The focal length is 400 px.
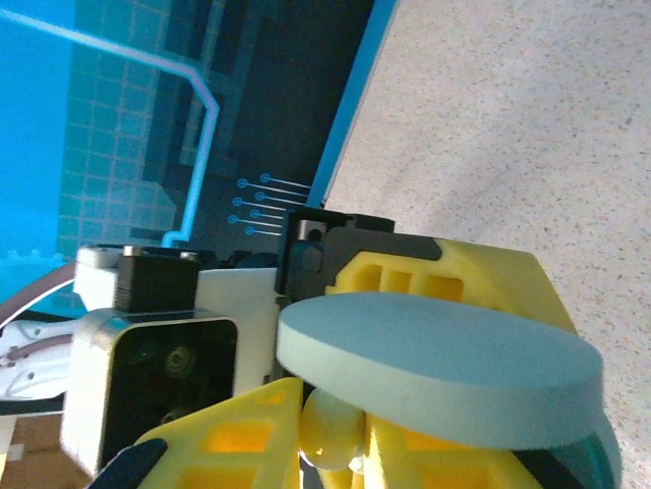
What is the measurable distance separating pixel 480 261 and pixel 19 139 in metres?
0.685

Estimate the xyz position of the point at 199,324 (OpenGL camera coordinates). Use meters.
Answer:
(-0.037, -0.022, -0.115)

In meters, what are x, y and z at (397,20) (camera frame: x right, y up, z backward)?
(0.105, 0.341, -0.592)

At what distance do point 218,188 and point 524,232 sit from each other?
20.40 inches

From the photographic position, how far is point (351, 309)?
0.266 feet

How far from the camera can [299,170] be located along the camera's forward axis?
0.764 m

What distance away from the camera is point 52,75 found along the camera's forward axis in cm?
54.3

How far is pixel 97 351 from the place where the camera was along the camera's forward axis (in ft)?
0.323

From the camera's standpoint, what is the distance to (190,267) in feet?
0.406

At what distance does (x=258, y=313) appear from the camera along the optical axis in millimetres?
149

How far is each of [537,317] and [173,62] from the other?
64.6cm

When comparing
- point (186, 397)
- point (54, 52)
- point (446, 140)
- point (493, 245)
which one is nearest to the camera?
point (186, 397)

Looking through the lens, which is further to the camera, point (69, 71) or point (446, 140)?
point (69, 71)

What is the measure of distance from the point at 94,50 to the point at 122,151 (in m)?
0.144

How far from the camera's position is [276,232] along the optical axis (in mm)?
808

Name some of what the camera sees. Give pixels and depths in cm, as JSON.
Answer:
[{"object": "case lid", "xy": [437, 362], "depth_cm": 5.6}, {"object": "earbud", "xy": [335, 428], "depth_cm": 8.3}]

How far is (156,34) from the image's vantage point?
566 mm

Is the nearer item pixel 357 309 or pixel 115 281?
pixel 357 309
